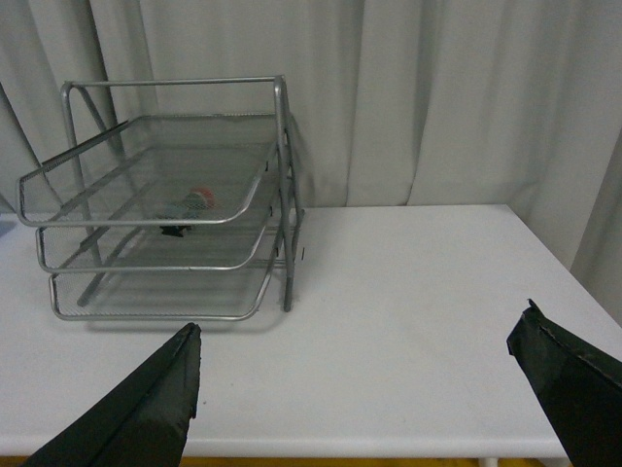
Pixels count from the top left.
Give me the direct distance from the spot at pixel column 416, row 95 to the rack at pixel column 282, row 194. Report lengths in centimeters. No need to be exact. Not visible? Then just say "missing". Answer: approx. 31cm
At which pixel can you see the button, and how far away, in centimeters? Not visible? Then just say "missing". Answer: missing
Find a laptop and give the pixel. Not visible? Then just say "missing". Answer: missing
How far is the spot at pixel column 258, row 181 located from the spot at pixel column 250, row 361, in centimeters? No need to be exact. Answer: approx. 20cm
